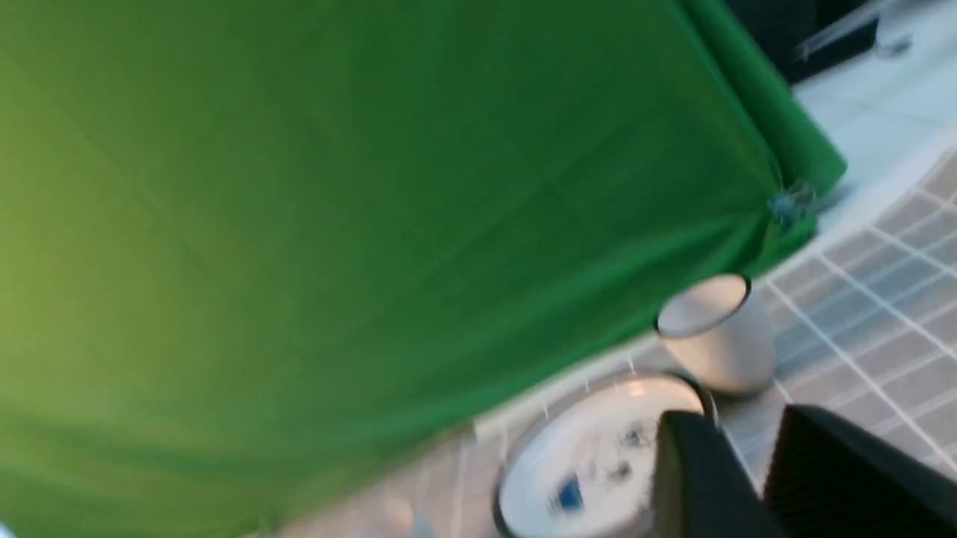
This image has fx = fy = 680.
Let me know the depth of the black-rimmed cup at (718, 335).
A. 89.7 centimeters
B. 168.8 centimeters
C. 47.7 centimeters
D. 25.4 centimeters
C.
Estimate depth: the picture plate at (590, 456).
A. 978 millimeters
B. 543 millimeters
B.
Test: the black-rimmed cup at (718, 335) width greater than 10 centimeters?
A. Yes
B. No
B.
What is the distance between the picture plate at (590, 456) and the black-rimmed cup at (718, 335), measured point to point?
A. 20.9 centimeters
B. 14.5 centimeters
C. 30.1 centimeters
B.
